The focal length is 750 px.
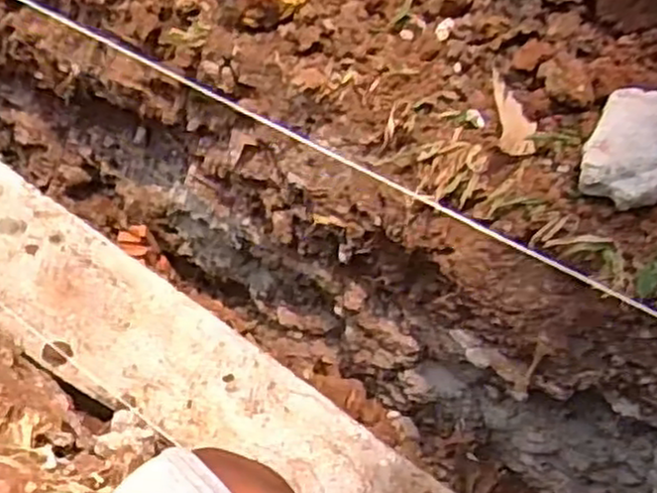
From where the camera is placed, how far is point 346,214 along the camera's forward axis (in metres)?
0.814

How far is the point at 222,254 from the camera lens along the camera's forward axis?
101.3 cm

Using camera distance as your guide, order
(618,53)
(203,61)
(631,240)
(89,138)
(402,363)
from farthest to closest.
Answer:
(89,138), (402,363), (203,61), (618,53), (631,240)

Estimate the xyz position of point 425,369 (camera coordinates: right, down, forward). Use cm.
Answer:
(11.7, 15.0, 90.7)

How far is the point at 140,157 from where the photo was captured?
1049mm

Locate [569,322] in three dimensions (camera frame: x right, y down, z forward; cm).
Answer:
(22.8, 7.4, 72.4)

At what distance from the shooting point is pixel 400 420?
965mm

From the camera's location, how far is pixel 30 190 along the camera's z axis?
37.97 inches

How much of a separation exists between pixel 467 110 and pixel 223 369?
375mm

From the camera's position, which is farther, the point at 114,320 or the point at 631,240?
the point at 114,320

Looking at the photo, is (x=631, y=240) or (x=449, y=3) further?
(x=449, y=3)

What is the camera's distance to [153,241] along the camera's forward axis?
106.3 centimetres

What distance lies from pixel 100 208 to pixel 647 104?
2.588 ft

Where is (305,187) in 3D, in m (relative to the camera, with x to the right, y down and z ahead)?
(-0.025, -0.060, 0.818)

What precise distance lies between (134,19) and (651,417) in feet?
2.304

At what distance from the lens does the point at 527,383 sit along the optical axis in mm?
780

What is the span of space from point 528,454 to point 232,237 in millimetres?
458

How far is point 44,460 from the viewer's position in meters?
0.554

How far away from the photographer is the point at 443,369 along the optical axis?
0.891 m

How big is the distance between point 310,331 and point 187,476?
2.141ft

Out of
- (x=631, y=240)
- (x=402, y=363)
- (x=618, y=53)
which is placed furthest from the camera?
(x=402, y=363)

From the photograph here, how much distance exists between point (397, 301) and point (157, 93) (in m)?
0.376

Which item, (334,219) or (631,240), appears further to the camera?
(334,219)
